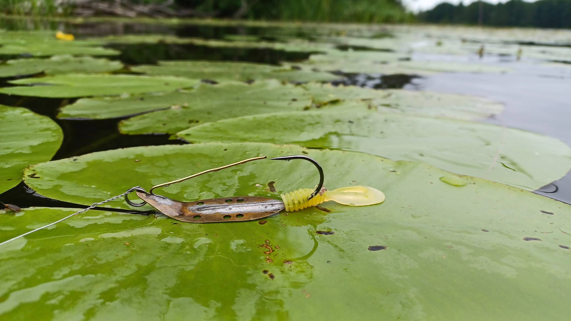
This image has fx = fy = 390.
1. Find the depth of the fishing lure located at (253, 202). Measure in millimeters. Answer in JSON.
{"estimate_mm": 154}
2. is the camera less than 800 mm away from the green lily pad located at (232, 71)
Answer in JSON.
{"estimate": true}
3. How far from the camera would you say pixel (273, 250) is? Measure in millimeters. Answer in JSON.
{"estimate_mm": 134}
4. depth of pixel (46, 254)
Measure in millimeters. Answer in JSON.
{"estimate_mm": 124}
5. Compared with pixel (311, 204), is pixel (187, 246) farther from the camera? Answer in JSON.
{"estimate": false}
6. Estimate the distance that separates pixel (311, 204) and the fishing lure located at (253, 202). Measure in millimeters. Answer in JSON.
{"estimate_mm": 24}
